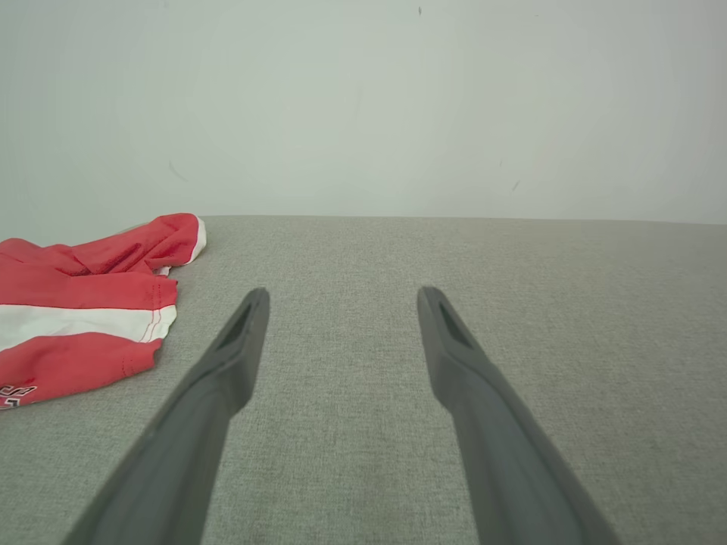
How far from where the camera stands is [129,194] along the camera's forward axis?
63.1 centimetres

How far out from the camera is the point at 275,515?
16.8cm

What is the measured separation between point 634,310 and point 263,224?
1.258ft

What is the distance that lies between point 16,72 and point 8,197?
229mm

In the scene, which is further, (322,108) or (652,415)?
(322,108)

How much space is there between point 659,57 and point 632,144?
12.7 centimetres

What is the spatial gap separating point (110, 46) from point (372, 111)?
414 mm

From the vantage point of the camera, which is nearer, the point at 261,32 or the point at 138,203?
the point at 261,32

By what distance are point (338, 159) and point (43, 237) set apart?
0.593 metres

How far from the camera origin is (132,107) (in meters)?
0.569

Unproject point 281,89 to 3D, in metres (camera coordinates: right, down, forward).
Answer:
(-0.128, -0.287, 0.573)

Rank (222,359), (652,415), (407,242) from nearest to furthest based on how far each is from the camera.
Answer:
1. (222,359)
2. (652,415)
3. (407,242)

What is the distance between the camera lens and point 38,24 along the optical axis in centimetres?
51.0

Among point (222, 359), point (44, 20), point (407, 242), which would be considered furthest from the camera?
point (44, 20)

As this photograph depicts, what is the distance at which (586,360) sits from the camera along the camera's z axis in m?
0.250

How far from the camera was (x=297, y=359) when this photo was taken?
0.245 metres

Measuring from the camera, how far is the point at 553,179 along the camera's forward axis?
64.4 cm

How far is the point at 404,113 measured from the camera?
0.595 m

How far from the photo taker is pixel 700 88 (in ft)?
1.893

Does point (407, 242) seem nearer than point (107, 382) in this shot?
No

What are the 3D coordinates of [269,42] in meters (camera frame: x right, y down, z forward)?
(-0.139, -0.345, 0.544)

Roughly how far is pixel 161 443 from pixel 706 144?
0.850 metres

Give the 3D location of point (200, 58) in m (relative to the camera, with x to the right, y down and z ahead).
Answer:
(-0.248, -0.327, 0.546)
